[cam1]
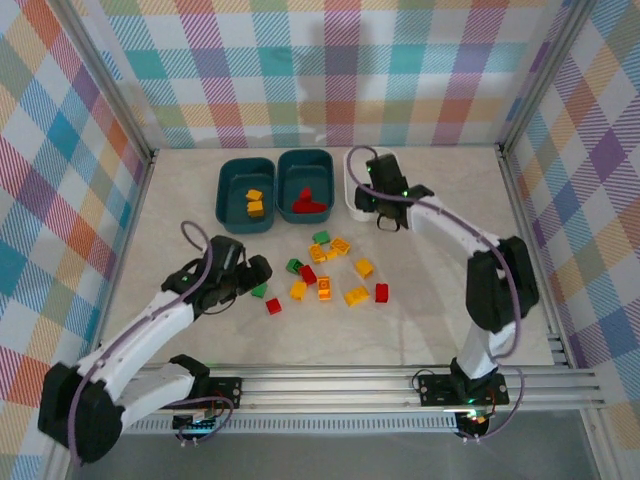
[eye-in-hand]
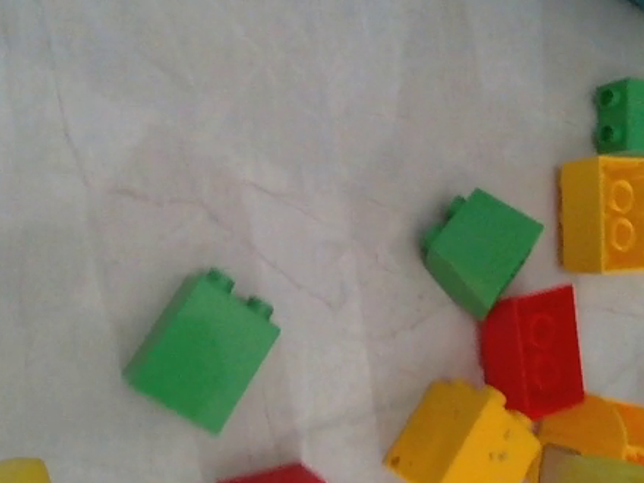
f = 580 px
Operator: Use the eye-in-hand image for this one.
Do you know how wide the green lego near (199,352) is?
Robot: Looks like 3.3 centimeters.
